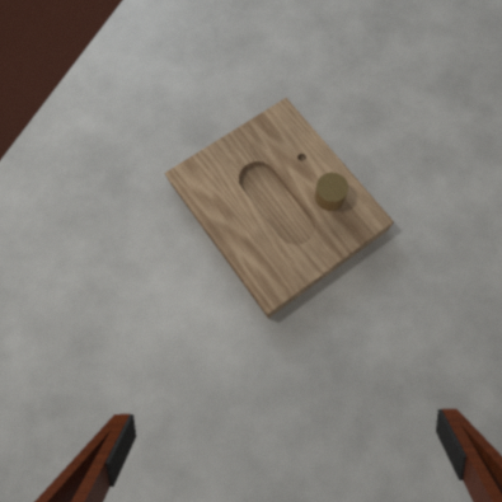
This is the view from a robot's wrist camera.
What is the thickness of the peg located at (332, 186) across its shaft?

roughly 1 inch

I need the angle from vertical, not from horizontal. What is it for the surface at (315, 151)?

roughly 90°

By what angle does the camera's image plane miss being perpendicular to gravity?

roughly 17°

